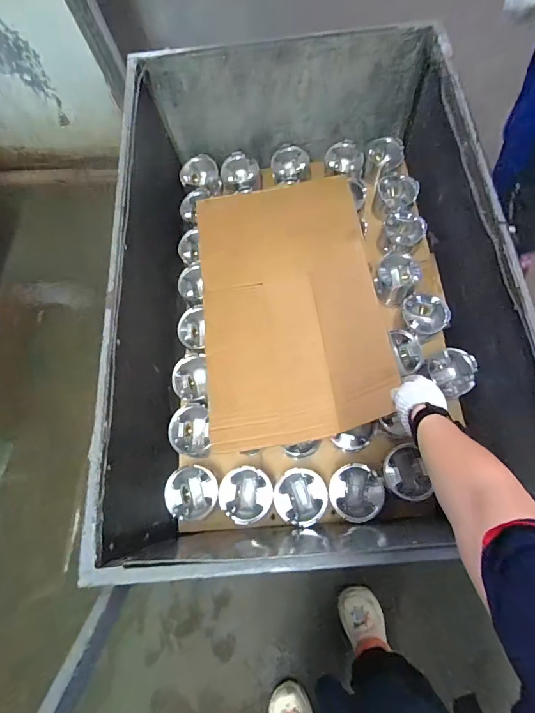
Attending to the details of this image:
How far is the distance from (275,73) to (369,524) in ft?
3.62

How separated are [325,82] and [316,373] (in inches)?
30.24

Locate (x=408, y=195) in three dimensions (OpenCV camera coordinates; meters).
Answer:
(0.406, -0.466, 1.090)

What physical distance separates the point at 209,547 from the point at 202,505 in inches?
3.90

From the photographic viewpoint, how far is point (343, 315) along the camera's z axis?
84.8cm

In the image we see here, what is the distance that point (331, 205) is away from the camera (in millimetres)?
1058

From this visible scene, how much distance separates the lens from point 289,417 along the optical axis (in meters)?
0.86

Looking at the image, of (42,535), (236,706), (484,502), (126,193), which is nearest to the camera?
(484,502)

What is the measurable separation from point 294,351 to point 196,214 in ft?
1.64

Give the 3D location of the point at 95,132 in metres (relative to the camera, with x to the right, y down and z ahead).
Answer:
(-0.663, -0.874, 1.525)

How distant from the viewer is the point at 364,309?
800mm

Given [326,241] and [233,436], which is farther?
[326,241]

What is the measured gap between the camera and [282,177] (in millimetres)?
1138

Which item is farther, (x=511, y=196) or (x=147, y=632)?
(x=147, y=632)

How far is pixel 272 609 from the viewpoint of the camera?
117.8cm

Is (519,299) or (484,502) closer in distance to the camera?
(484,502)

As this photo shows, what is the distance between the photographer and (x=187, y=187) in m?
1.17

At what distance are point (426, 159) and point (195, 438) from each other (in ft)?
3.11

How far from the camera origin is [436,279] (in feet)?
3.52

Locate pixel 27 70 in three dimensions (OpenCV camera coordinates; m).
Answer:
(-0.814, -0.977, 1.340)

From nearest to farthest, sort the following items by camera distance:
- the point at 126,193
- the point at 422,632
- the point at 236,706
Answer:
the point at 126,193
the point at 422,632
the point at 236,706

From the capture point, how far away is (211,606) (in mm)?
1181

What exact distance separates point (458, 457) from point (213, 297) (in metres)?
0.70
